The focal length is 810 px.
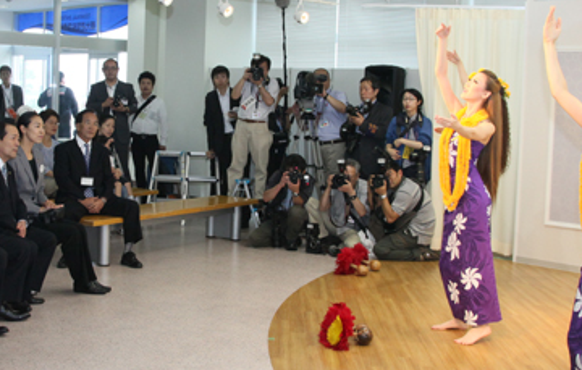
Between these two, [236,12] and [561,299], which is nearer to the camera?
[561,299]

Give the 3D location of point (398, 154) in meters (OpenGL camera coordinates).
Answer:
(1.03, 0.29, -7.79)

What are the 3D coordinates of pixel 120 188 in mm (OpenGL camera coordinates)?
(-1514, -29, -7130)

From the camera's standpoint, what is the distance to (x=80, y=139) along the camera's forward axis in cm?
652

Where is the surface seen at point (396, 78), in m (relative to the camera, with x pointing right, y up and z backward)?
(1.20, 1.21, -9.23)

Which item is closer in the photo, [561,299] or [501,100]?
[501,100]

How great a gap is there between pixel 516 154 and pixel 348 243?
182cm

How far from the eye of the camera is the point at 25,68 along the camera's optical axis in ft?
40.9

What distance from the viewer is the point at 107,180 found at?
6630 millimetres

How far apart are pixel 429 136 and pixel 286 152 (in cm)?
231

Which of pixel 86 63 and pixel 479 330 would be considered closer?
pixel 479 330

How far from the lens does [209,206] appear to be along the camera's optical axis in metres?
7.81

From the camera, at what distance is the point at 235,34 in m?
11.3

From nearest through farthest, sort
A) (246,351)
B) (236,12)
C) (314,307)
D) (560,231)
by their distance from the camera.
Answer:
1. (246,351)
2. (314,307)
3. (560,231)
4. (236,12)

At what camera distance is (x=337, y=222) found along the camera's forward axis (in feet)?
25.5

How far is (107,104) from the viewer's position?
9254mm

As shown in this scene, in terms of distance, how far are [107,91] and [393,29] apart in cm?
358

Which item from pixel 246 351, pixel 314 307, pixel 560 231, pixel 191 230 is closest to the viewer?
pixel 246 351

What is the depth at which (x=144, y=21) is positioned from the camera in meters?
12.1

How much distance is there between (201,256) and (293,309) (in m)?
2.02

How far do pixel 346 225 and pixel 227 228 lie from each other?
1.38 metres

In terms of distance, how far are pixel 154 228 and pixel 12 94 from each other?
3.91 metres

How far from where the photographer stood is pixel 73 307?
17.6 ft
